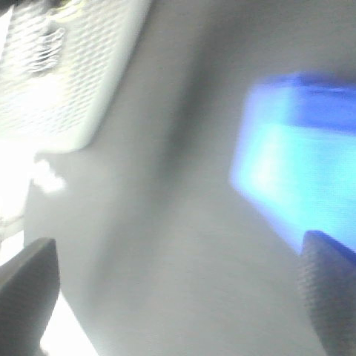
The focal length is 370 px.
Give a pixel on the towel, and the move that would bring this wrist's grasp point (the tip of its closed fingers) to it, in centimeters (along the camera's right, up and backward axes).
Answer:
(323, 163), offset (10.1, 3.7, -13.6)

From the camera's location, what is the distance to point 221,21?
33.5cm

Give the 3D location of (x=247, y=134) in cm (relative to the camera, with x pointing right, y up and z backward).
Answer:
(5.8, 3.7, -31.2)

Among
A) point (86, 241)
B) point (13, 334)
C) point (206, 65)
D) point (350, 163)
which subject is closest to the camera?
point (13, 334)

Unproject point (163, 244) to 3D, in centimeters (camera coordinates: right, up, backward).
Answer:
(-1.4, -6.9, -38.3)

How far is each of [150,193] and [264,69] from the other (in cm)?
17.7

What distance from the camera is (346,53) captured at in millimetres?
252

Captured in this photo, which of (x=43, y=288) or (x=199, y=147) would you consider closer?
(x=43, y=288)

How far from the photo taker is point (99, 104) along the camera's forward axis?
0.459 meters

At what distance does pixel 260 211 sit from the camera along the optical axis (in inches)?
11.81

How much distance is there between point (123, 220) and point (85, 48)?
20.0cm

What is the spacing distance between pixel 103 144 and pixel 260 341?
0.964 feet

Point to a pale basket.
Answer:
(64, 73)

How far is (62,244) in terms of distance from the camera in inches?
21.43

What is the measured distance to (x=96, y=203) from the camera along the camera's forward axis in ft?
1.580

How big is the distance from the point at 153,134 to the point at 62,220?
0.762 ft

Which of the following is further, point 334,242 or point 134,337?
point 134,337

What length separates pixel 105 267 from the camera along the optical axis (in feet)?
1.515

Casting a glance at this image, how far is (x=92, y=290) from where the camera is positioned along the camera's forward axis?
483 millimetres
